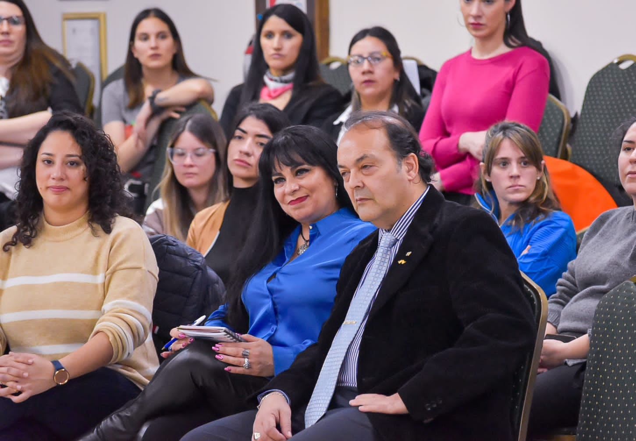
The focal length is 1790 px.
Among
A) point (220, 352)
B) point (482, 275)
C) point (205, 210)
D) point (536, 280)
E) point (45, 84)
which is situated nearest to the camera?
point (482, 275)

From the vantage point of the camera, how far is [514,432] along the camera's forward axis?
3660 millimetres

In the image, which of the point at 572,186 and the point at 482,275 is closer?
the point at 482,275

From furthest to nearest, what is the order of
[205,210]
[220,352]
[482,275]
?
[205,210] > [220,352] > [482,275]

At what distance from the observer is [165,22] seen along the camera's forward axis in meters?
9.01

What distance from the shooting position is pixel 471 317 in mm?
3473

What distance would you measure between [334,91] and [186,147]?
32.7 inches

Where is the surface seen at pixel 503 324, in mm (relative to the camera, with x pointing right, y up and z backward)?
(355, -198, -3416)

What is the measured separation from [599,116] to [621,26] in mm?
1029

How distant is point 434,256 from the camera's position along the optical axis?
368 centimetres

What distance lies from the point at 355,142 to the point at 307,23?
169 inches

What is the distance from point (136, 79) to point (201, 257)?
361 centimetres

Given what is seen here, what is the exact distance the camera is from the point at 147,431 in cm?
451

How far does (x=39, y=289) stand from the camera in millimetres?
4914

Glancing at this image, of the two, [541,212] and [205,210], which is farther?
[205,210]

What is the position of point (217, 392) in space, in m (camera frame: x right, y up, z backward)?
(-0.26, -0.44, -4.55)

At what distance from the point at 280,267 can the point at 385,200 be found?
1.05 metres

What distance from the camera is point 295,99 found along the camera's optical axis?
7.90 metres

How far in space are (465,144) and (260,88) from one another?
177 centimetres

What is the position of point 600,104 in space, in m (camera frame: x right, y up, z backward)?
(1.15, 0.47, -7.29)

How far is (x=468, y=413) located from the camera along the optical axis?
3443mm

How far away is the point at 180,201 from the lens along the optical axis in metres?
7.50

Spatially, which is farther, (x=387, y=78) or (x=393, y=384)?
(x=387, y=78)
